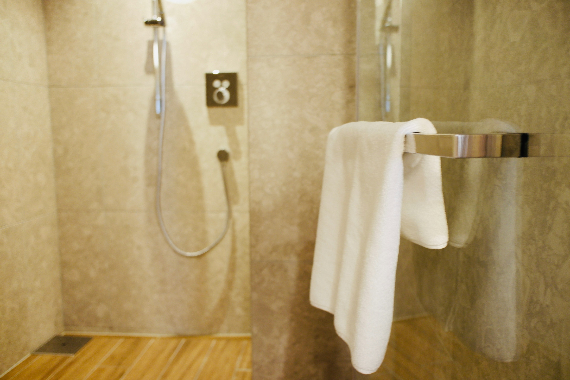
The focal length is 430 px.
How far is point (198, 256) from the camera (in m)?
1.914
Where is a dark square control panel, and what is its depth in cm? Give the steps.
Position in the image: (221, 89)
Edges: (219, 106), (223, 72)
Apparent span = √((223 - 219)² + (106 - 72)²) = 34 px
Physical span ≈ 14.1 cm
Depth = focal length × physical span / apparent span = 430 × 14.1 / 34 = 178.3 cm
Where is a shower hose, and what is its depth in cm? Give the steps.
Position in the image: (161, 138)
Edges: (154, 29), (199, 254)
Apparent span = √((199 - 154)² + (254 - 29)²) = 229 px
Physical span ≈ 96.1 cm
Depth = focal length × physical span / apparent span = 430 × 96.1 / 229 = 180.4 cm
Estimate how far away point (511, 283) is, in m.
0.738
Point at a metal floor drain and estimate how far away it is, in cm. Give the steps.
Position in the image: (63, 345)
Edges: (33, 352), (90, 339)
Apparent span = √((90 - 33)² + (352 - 339)²) = 58 px
Physical span ≈ 25.0 cm
Depth = focal length × physical span / apparent span = 430 × 25.0 / 58 = 185.3 cm
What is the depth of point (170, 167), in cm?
187.7
